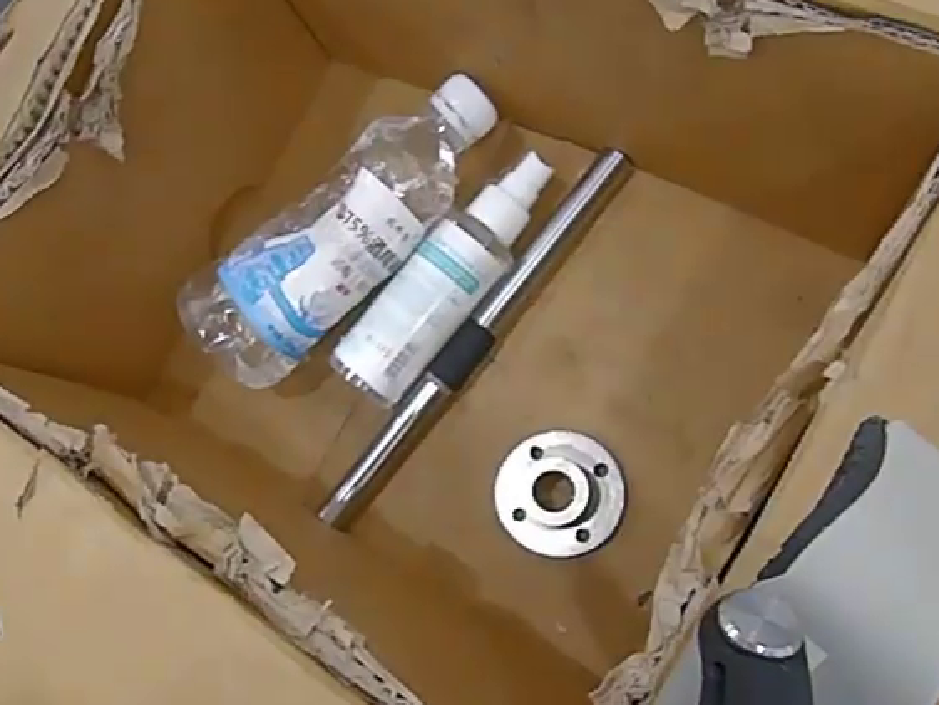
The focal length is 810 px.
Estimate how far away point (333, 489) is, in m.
0.410
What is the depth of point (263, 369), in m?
0.393
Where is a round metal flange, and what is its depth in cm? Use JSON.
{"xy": [558, 486], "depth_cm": 36.7}
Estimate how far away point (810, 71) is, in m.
0.243
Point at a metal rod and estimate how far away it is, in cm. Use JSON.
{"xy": [409, 424], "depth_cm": 39.4}
